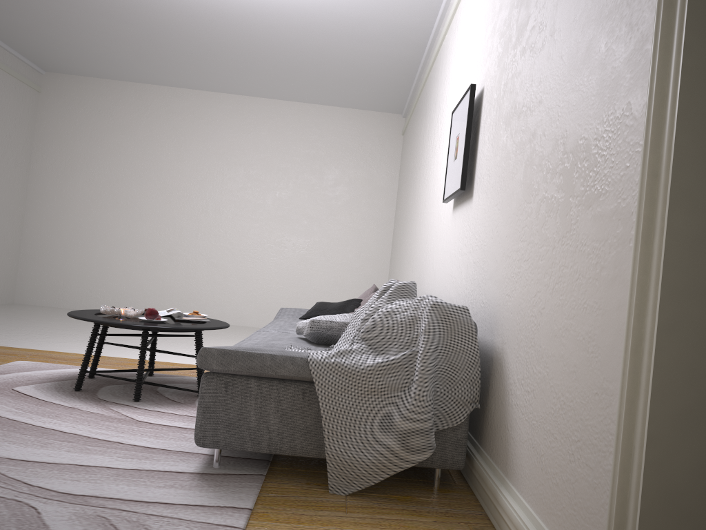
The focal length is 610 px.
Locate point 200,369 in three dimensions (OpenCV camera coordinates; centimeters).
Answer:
(-106, 62, 367)

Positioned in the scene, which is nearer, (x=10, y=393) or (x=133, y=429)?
(x=133, y=429)

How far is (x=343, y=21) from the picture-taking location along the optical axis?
573 cm

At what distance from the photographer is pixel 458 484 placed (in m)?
2.57

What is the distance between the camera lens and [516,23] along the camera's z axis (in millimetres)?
2683

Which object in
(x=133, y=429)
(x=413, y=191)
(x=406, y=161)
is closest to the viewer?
(x=133, y=429)

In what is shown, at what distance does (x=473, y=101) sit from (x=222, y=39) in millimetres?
4211

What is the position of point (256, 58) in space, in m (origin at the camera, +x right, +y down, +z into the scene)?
(-1.39, -2.37, 7.00)

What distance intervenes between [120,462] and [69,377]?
1724 millimetres

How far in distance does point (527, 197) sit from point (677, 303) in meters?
1.06

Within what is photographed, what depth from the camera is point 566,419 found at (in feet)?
5.41

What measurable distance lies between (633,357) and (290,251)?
7.53 metres

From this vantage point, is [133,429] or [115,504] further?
[133,429]

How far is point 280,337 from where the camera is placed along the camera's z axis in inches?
129

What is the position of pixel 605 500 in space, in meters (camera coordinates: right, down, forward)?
(0.51, 0.53, 1.37)

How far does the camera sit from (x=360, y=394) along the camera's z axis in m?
2.35

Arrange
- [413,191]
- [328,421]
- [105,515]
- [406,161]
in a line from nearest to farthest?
[105,515] → [328,421] → [413,191] → [406,161]

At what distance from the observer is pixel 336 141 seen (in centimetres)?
865

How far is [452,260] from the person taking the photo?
3648 mm

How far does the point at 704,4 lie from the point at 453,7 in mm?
3676

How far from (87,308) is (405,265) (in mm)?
4777

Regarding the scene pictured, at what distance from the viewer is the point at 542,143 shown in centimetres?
213

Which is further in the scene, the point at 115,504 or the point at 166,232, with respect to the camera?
the point at 166,232
